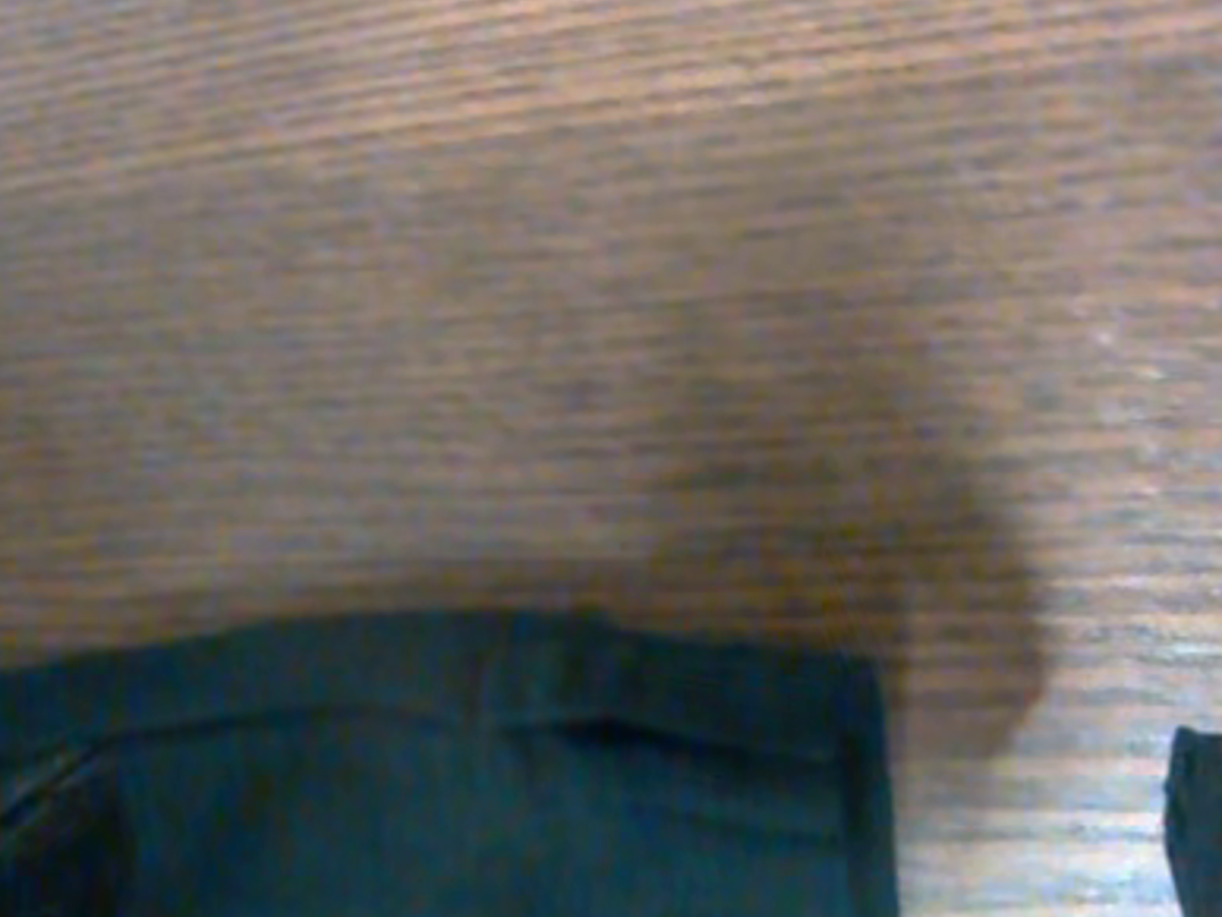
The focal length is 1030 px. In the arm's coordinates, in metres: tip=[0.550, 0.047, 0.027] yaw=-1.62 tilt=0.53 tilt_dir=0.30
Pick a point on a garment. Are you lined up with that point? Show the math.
Garment: pixel (464, 801)
Going straight down, the gripper lands at: (662, 733)
Gap right in the image ~ -0.026 m
Gap up in the image ~ -0.010 m
Image right, in the arm's axes = (cos(yaw), sin(yaw)) = (cos(-1.62), sin(-1.62)) = (-0.049, -0.999)
Image up, in the arm's axes = (-sin(yaw), cos(yaw)) = (0.999, -0.049)
Move = gap right * image right + gap up * image up = -0.026 * (-0.049, -0.999) + (-0.010) * (0.999, -0.049) = (-0.009, 0.026) m
New position = tip + move = (0.550, 0.047) + (-0.009, 0.026) = (0.541, 0.073) m
Length of the move = sqrt((-0.009)**2 + 0.026**2) = 0.028 m
Lined up (within 0.02 m)? 0.028 >= 0.02, so no
